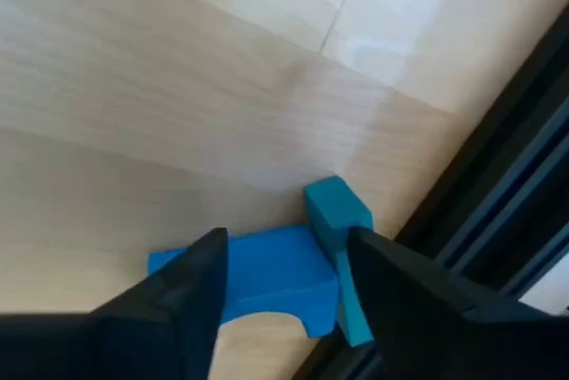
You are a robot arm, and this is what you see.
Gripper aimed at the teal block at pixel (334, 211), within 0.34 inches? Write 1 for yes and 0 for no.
0
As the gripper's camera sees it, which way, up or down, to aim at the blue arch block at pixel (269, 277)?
Down.
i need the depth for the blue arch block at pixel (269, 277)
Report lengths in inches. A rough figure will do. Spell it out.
Four inches.
